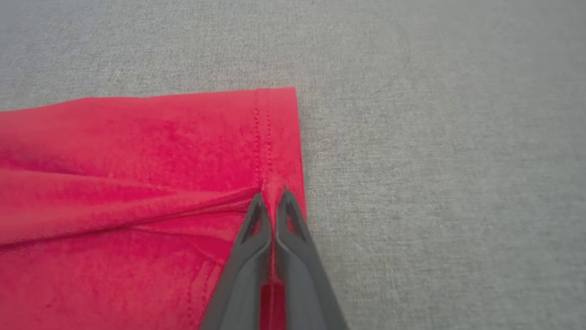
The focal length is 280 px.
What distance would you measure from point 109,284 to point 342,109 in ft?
0.379

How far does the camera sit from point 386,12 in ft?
0.545

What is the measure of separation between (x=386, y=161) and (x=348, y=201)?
2.4cm

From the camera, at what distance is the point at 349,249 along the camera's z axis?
0.100m

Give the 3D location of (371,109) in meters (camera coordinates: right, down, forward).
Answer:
(0.035, -0.024, 0.130)

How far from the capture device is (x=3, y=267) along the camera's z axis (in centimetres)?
9.3

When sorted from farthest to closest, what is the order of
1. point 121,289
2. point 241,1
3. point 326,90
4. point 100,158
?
point 241,1, point 326,90, point 100,158, point 121,289

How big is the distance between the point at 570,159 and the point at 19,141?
233mm

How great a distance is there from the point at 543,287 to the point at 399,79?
0.098 meters

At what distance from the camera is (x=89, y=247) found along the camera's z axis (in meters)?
0.097

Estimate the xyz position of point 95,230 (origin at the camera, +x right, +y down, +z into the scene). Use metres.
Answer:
(-0.075, 0.025, 0.100)

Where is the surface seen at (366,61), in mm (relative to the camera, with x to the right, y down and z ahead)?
(36, -51, 145)

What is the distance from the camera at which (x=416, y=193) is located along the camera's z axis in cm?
11.0

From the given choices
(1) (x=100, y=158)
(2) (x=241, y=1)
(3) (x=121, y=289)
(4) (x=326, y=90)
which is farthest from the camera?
(2) (x=241, y=1)

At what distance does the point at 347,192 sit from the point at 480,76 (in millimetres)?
90

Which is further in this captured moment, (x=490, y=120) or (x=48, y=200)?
(x=490, y=120)

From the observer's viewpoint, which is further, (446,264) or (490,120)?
(490,120)

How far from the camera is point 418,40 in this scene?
0.153 meters

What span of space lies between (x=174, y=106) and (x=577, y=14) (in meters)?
0.224

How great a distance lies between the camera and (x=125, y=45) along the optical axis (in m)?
0.161

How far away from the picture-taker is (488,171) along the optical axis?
0.377ft

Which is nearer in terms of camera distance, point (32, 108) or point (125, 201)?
point (125, 201)

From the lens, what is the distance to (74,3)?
19.8cm
